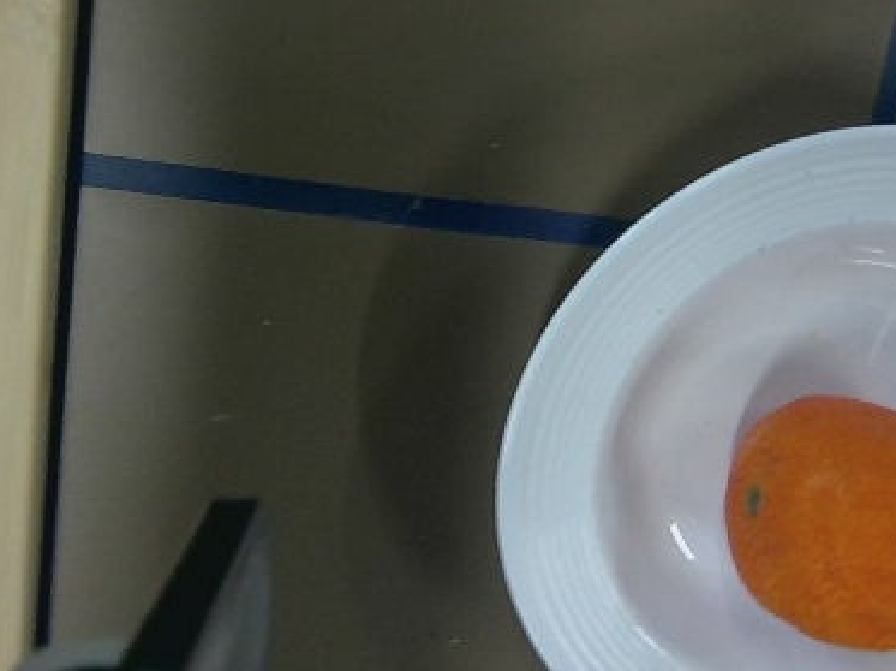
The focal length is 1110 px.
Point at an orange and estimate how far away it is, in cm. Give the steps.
Pixel: (849, 489)
Opposite edges: (800, 628), (893, 412)
Size in pixels = sqrt((893 - 800)**2 + (628 - 412)**2) = 235 px
Real size ~ 7.9 cm
Depth = focal length * real size / size in pixels = 1110 * 7.9 / 235 = 37.3 cm
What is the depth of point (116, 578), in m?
0.408
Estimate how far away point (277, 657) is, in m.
0.428
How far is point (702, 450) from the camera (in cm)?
40.7
